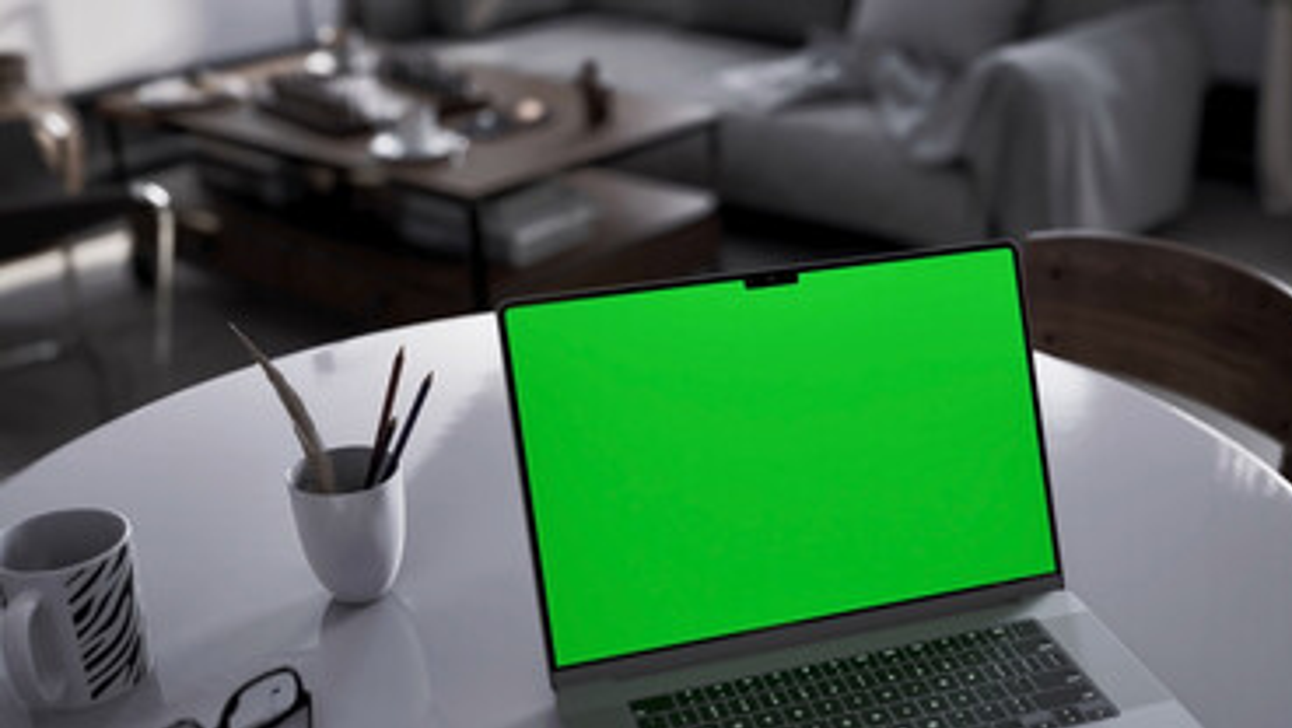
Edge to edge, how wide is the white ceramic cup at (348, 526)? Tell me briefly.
About 0.2 feet.

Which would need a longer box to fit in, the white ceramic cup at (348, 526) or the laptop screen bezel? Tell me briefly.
Larger one: the laptop screen bezel.

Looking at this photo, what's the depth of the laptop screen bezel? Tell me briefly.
I'd say 5.0 feet.

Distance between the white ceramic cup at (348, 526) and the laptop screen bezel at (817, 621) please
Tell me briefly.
Roughly 1.0 feet.

